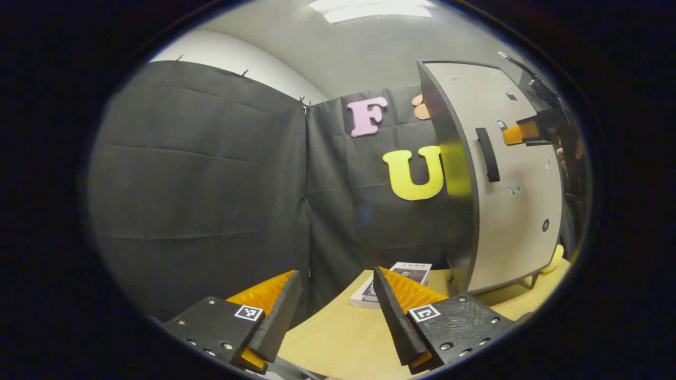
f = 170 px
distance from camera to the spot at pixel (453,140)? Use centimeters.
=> ~39.9 cm.
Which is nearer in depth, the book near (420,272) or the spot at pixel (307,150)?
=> The book near (420,272).
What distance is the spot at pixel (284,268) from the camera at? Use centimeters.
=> ~85.5 cm.
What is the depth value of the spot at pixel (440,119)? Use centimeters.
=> ~46.9 cm.
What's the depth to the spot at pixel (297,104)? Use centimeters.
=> ~121.0 cm.
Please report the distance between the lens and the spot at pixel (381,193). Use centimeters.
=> ~95.2 cm.
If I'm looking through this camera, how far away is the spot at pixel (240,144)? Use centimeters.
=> ~75.3 cm.
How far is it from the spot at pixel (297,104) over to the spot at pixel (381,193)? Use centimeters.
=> ~106.1 cm.
